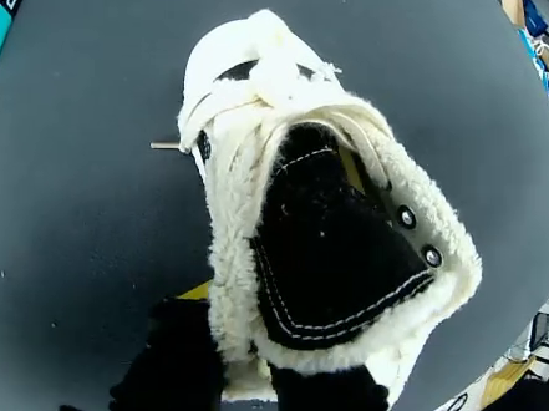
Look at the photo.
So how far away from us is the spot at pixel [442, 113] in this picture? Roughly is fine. It's 19 cm away.
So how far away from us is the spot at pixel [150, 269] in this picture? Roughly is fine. It's 15 cm away.
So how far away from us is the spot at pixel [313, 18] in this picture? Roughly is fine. It's 18 cm away.
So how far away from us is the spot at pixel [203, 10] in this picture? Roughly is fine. It's 17 cm away.
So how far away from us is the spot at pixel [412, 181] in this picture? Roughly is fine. It's 8 cm away.
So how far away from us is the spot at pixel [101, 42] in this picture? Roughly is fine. It's 15 cm away.
